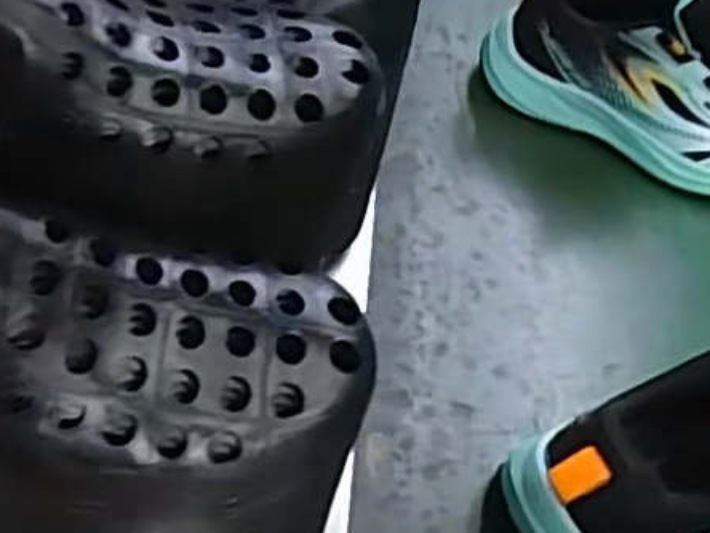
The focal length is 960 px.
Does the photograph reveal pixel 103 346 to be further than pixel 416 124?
No

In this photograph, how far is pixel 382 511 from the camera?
46.5 centimetres

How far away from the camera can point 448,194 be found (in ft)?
1.902

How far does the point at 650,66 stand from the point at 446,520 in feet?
0.925

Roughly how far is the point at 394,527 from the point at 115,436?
0.238 metres

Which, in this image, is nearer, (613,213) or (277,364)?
(277,364)

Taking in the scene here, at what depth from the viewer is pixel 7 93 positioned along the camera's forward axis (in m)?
0.246

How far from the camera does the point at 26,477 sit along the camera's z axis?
25.3cm

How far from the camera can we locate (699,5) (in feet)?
1.772

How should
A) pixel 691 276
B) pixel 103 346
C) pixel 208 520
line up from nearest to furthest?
pixel 103 346 → pixel 208 520 → pixel 691 276

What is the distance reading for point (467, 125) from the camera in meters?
0.609

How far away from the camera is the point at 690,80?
0.572 metres

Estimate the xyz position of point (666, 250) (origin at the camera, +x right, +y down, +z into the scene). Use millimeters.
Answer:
(175, -11, 586)

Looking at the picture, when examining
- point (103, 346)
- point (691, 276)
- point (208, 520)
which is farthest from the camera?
point (691, 276)

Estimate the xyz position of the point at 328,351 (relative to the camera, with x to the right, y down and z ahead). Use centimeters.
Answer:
(-0.8, 2.4, 27.6)

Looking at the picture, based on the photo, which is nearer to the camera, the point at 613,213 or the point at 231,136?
the point at 231,136

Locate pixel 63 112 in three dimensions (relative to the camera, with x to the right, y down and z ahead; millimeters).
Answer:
(-78, -41, 248)

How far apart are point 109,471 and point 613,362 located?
0.341 meters

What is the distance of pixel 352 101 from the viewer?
28.3 centimetres

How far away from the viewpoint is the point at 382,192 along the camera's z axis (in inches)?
22.66

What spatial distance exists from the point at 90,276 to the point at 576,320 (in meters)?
0.353

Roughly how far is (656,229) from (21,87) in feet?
1.446

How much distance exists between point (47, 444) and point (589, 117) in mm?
438
